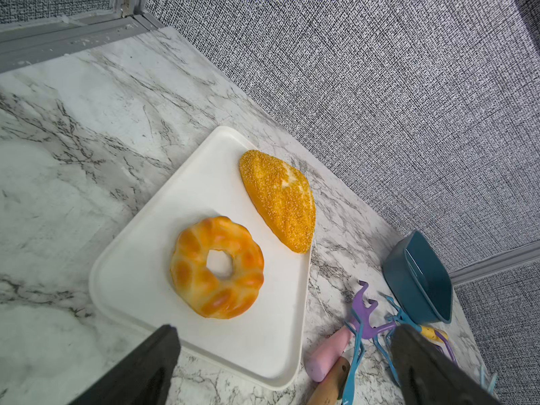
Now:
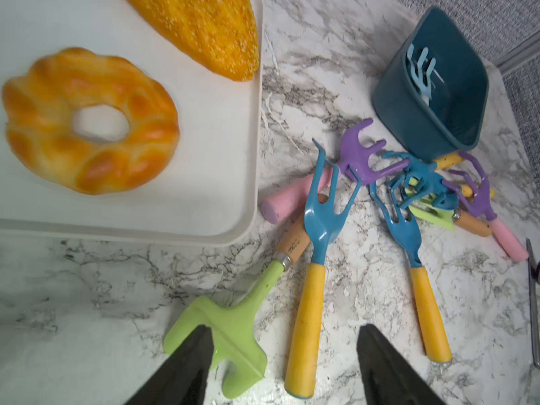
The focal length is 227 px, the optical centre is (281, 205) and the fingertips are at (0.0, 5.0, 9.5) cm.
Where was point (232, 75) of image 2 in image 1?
[295, 248]
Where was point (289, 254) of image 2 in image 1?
out of view
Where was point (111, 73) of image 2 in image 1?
[238, 235]
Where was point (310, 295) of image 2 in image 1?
out of view
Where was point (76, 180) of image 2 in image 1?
[203, 304]
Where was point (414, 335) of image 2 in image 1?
out of view
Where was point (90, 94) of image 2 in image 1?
[223, 245]
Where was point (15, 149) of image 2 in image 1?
[175, 273]
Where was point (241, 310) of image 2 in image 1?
out of view
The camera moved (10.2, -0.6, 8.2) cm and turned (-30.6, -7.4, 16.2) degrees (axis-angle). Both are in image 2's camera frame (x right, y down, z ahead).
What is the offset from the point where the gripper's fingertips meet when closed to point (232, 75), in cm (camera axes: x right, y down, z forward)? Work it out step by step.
In image 1: (295, 248)
Lens distortion: small
Corrected for the turn = (295, 248) rotated by (30.6, 7.4, -16.2) degrees = (321, 113)
Parallax in x = 321 - 232 = 89 px
Pixels from centre = 321 - 281 = 40 px
Depth = (focal length × move right - pixels from centre × move ahead) / parallax = (227 × 10.2 - 40 × 8.2) / 89 = (2315.4 - 328) / 89 = 1987.4 / 89 = 22.3 cm
Right of the camera ≈ -4.9 cm
Down from the camera ≈ -12.0 cm
From the fingertips = (right, down, depth) - fingertips = (-4.9, -12.0, 22.3) - (0.0, 5.0, 9.5) = (-4.9, -17.0, 12.8) cm
Between the fingers? no
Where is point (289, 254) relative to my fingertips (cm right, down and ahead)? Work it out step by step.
In image 1: out of view, so can't triangulate
Depth ≈ 20.0 cm
Right of the camera ≈ 0.7 cm
Down from the camera ≈ 4.0 cm
From the fingertips = (right, down, depth) - fingertips = (0.7, 4.0, 20.0) - (0.0, 5.0, 9.5) = (0.7, -1.0, 10.5) cm
Between the fingers? no
